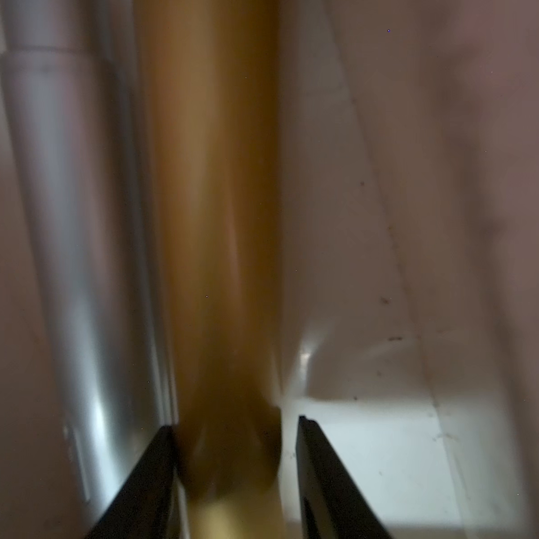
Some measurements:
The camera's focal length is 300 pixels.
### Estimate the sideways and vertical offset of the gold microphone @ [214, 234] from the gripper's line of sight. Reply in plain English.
0.2 inches left and 2.5 inches up to line up with the gold microphone @ [214, 234].

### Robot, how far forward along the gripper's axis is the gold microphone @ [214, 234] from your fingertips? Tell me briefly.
Roughly 0.2 inches ahead of the tips.

